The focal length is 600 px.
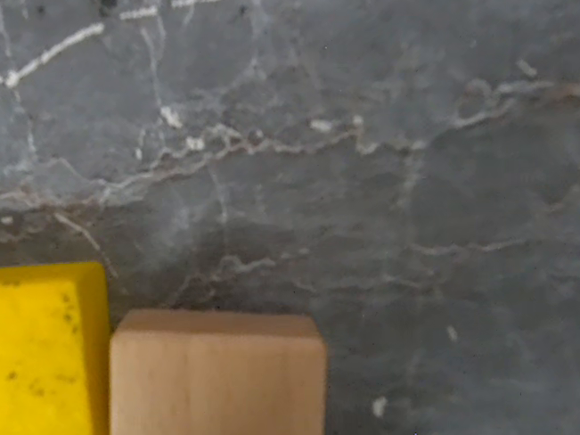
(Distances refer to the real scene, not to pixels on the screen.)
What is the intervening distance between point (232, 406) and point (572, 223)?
5.8 centimetres

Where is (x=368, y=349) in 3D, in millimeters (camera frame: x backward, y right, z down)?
(-98, 12, 20)

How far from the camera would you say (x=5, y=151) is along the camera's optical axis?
93 millimetres

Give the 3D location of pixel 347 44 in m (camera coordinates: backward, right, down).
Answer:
(-0.093, 0.008, -0.024)

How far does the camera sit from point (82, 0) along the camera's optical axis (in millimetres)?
91

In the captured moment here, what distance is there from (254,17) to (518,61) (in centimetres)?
3.9

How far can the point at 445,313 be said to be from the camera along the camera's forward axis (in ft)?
0.320

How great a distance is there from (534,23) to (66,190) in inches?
2.92

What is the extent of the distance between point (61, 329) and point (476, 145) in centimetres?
6.7

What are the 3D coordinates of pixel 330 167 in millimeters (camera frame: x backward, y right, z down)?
(-95, 5, -7)

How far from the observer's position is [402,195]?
9.6 centimetres

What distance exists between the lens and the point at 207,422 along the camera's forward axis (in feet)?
0.254

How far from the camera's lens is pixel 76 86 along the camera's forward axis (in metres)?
0.092

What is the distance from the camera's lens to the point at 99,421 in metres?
0.085

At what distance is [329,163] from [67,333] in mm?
46

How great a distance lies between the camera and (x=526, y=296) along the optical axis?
0.098 m

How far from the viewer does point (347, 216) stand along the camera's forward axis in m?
0.095
